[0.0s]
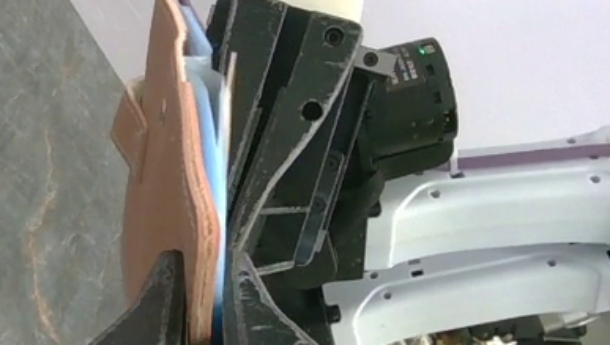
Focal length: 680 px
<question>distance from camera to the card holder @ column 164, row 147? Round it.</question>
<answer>0.15m.</answer>
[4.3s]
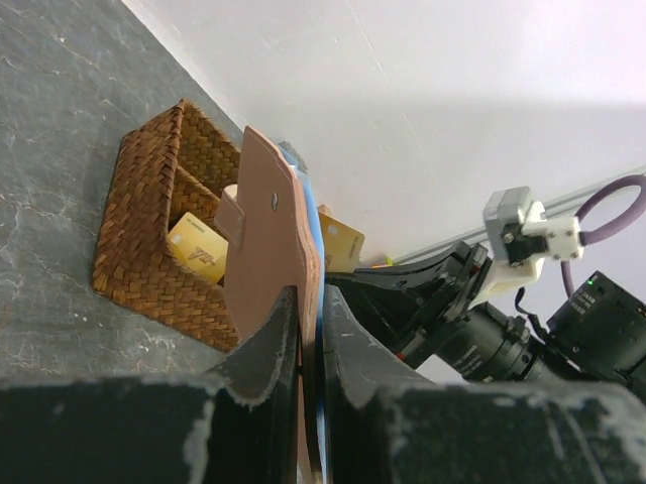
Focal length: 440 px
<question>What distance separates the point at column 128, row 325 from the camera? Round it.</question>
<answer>0.35m.</answer>
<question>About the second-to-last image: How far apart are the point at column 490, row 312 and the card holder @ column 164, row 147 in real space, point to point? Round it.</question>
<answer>0.38m.</answer>
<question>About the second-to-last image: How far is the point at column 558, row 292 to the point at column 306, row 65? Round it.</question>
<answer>0.29m.</answer>
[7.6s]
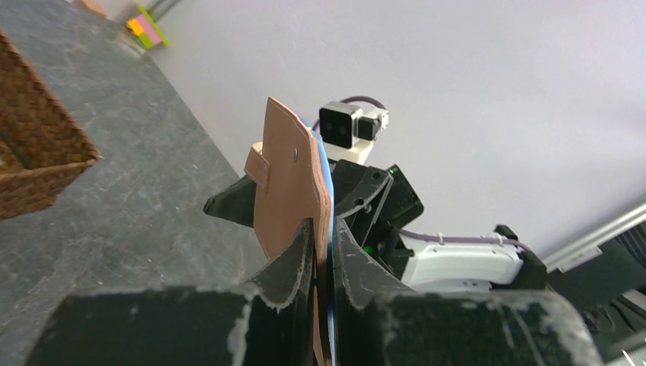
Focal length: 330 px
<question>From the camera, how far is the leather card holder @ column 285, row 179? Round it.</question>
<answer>0.18m.</answer>
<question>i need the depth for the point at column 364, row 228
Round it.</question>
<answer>0.30m.</answer>
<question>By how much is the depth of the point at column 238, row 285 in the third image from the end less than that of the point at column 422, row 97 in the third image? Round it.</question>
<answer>0.63m.</answer>
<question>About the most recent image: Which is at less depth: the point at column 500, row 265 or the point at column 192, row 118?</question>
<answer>The point at column 500, row 265.</answer>
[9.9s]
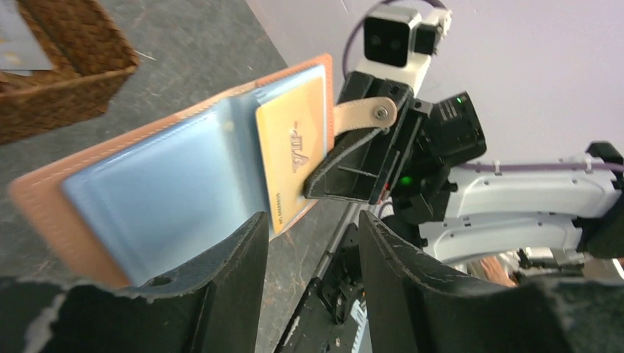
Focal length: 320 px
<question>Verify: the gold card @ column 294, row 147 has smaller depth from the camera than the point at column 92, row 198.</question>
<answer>No.</answer>
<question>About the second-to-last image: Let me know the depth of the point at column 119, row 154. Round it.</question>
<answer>0.47m.</answer>
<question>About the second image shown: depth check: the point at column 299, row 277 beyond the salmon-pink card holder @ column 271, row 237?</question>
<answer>No.</answer>
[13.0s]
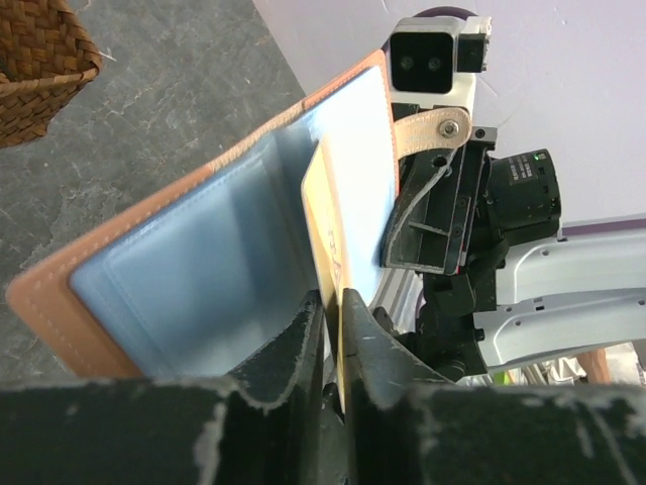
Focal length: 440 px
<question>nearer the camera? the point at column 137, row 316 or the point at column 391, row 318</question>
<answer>The point at column 137, row 316.</answer>
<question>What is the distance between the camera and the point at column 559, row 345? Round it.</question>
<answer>0.42m.</answer>
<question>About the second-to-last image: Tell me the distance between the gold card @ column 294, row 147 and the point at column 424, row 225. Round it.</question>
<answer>0.32m.</answer>
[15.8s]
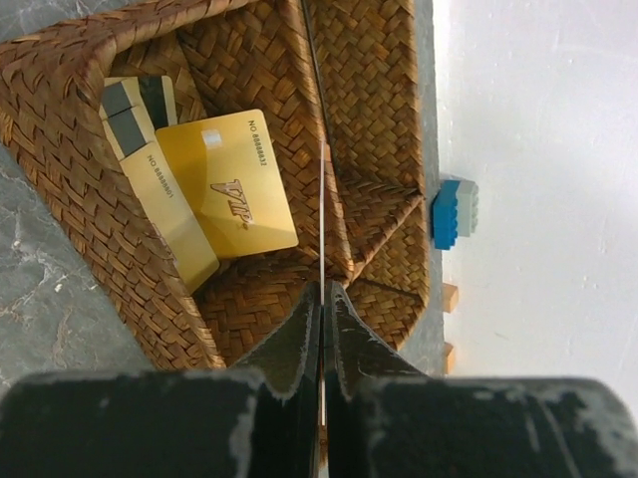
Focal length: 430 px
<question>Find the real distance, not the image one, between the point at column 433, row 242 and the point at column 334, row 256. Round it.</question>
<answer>0.33m.</answer>
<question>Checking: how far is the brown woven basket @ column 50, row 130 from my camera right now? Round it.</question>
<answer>0.14m.</answer>
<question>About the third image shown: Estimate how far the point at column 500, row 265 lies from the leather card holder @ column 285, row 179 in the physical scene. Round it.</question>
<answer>0.41m.</answer>
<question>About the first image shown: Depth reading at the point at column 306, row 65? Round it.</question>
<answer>0.26m.</answer>
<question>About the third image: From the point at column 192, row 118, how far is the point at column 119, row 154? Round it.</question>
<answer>0.30m.</answer>
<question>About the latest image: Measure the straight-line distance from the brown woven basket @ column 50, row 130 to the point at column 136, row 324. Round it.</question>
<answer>0.10m.</answer>
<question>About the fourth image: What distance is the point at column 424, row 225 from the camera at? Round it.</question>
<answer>0.45m.</answer>
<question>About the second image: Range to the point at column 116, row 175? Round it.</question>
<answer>0.39m.</answer>
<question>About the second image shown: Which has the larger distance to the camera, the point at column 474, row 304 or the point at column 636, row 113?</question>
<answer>The point at column 636, row 113.</answer>
